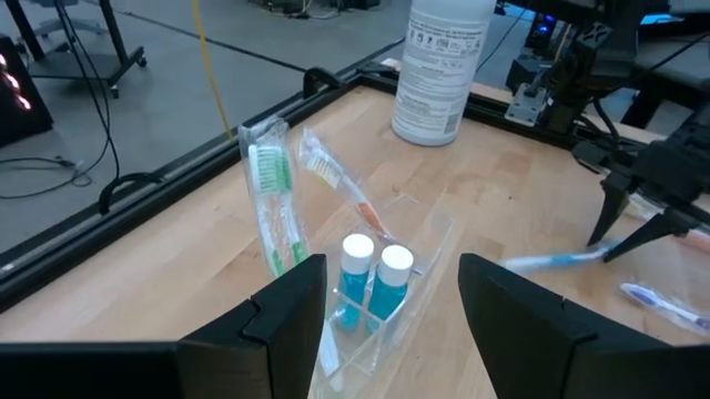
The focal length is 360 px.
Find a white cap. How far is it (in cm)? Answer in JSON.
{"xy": [397, 258], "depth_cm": 24.1}
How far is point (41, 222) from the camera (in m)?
1.443
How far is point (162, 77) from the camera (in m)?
2.533
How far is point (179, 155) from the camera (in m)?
1.865
